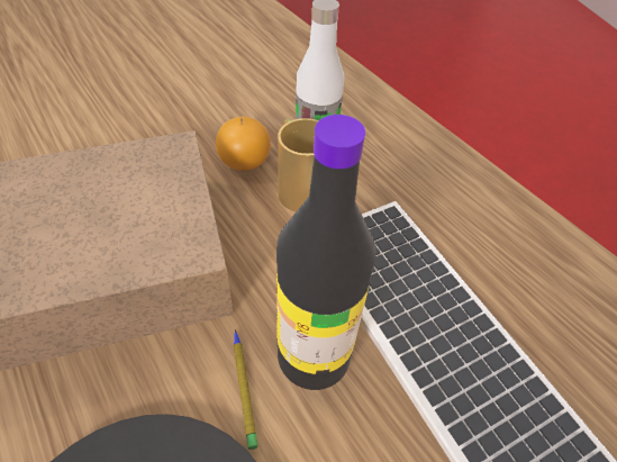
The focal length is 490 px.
I'm trying to figure out if the bottle at (324, 263) or the surface at (105, 447) is closer to the camera. Which? The bottle at (324, 263).
I'm trying to figure out if the keyboard at (489, 397) or the surface at (319, 255) is closer to the camera. Which? The surface at (319, 255).
I'm trying to figure out if the surface at (532, 190) or the surface at (55, 280) is closer to the camera. Which? The surface at (55, 280).
I'm trying to figure out if the surface at (38, 173) or the surface at (98, 310) is closer to the camera. Which? The surface at (98, 310).
What distance is the box at (79, 253) from the camera at? 47.8 centimeters.
